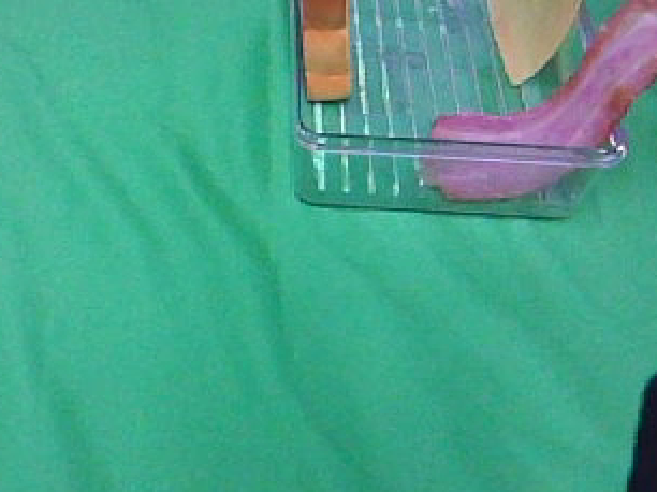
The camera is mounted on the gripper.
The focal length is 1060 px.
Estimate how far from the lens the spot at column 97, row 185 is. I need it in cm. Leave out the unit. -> 45.6
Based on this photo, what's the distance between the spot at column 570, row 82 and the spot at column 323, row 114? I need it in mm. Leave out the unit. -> 110
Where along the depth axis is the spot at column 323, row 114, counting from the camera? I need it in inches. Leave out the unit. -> 19.6
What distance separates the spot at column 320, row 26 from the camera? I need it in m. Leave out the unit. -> 0.466
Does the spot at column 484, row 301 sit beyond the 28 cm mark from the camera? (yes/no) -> Yes
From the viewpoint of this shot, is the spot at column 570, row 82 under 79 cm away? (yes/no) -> Yes
